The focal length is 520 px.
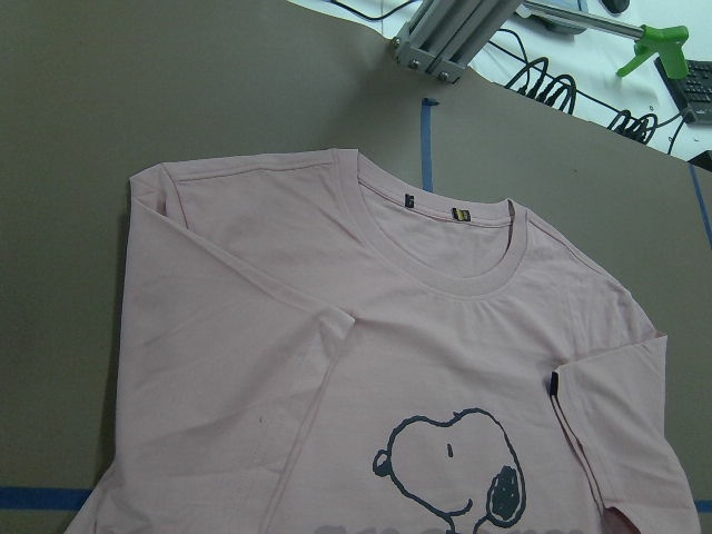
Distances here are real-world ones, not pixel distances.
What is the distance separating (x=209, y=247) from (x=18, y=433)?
0.14 meters

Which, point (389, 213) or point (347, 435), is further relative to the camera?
point (389, 213)

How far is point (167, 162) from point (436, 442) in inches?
10.46

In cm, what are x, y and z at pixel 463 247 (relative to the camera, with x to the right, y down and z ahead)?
(9.0, -1.9, 43.7)

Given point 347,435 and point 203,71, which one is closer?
point 347,435

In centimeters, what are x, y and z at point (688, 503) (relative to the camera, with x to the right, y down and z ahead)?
(26.0, 18.3, 40.3)

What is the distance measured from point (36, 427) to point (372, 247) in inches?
9.50

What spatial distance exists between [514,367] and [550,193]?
0.650 feet

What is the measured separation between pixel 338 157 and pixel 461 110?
6.25 inches

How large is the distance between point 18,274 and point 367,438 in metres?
0.23

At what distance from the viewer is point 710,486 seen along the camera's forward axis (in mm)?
463

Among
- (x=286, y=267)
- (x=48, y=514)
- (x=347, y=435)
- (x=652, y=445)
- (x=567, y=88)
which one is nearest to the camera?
(x=48, y=514)

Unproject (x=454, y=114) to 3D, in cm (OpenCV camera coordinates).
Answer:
(9.4, -15.0, 49.7)

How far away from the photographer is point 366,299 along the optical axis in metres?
0.38

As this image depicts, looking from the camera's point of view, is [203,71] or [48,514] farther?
[203,71]

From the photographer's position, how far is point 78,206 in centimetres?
31.5

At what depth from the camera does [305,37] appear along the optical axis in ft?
1.47

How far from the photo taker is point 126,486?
10.45 inches

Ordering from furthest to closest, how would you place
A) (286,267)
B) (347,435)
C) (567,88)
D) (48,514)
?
(567,88) → (286,267) → (347,435) → (48,514)

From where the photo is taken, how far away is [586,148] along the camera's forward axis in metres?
0.57

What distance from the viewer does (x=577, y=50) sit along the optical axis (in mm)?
847

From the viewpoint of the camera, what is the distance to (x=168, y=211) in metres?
0.34

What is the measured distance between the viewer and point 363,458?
332mm
